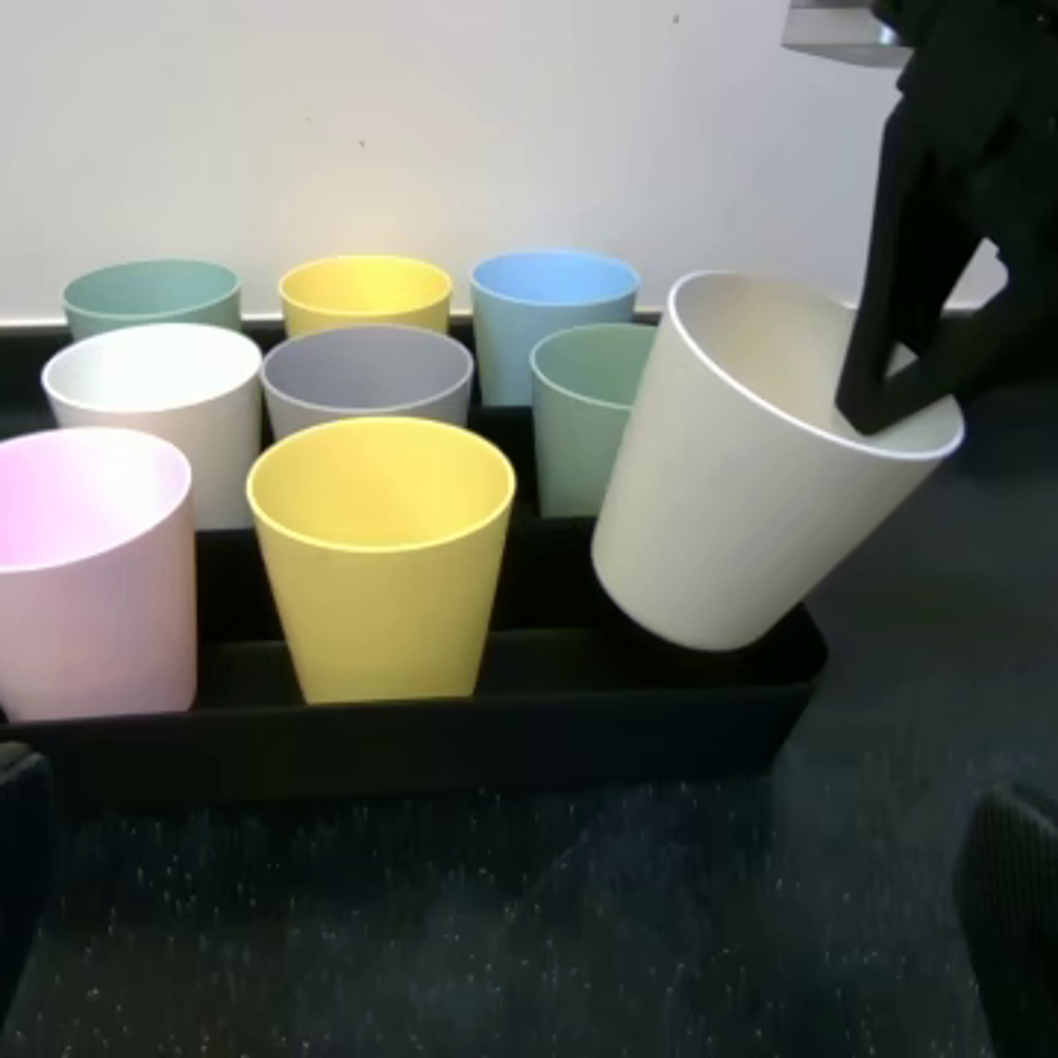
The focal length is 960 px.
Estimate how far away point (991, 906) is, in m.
0.090
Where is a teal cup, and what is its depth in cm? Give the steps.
Position in the image: (142, 292)
Opposite edges: (66, 303), (239, 290)
Span in pixels = sqrt((239 - 66)^2 + (303 - 290)^2) = 173 px
Real span: about 7.4 cm
Depth = focal length * real span / span in pixels = 960 * 7.4 / 173 = 41.1 cm
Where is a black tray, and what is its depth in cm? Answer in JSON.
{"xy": [606, 706], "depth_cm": 25.9}
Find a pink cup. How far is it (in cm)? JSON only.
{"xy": [51, 518], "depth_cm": 29.5}
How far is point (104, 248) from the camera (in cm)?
46.1
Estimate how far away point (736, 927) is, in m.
0.246
